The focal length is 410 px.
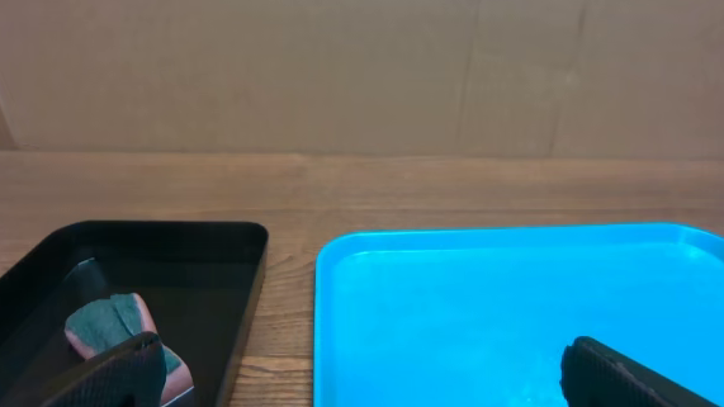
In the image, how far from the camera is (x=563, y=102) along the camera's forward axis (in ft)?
1.942

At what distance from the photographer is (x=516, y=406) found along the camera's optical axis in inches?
10.12

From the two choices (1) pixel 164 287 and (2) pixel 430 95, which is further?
(2) pixel 430 95

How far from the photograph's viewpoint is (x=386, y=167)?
22.37 inches

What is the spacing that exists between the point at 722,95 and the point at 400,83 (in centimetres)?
46.9

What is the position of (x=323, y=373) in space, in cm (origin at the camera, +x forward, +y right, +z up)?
(27.2, -2.5, -11.3)

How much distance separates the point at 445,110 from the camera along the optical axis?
0.596 metres

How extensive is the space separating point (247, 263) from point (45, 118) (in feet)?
1.485

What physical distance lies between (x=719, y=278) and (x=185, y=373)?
456 mm

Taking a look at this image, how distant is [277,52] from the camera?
0.556 metres

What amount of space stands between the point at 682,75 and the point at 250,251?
2.071ft

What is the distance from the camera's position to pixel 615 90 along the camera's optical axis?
1.915 feet

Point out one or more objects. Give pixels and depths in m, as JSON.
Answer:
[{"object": "plain cardboard wall", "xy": [364, 57], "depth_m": 0.561}]

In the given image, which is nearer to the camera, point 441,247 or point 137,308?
point 137,308

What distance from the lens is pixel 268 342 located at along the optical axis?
302mm

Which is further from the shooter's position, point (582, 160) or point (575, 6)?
point (582, 160)

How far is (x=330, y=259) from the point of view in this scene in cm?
37.3

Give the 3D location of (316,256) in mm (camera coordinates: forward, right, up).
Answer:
(393, -43, -51)
